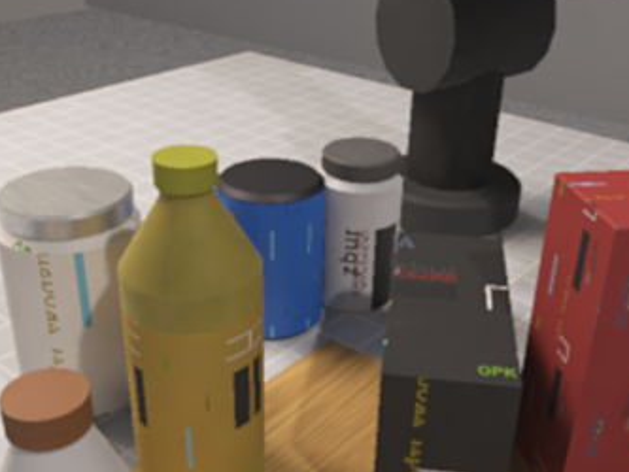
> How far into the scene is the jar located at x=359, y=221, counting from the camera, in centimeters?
approximately 57.2 cm
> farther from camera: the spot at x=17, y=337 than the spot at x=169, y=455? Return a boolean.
true
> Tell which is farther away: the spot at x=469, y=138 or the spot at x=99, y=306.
the spot at x=469, y=138
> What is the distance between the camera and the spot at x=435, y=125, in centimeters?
approximately 71.4 cm
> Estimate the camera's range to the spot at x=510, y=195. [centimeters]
approximately 73.2 cm
